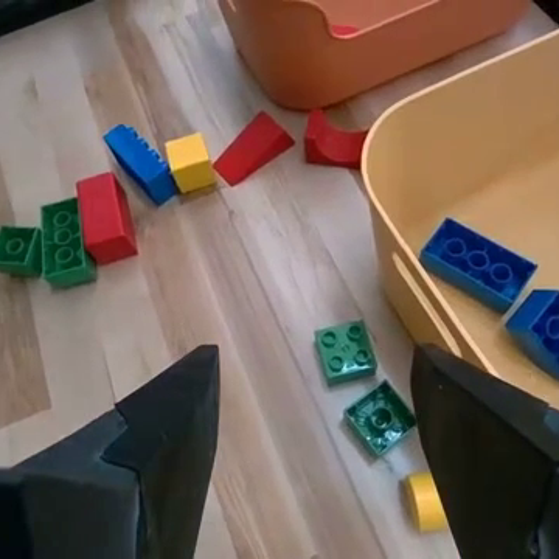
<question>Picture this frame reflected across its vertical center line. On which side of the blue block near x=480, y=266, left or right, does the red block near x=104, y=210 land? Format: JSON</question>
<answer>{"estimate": "right"}</answer>
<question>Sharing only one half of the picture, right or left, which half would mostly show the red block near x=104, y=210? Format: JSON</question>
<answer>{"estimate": "left"}</answer>
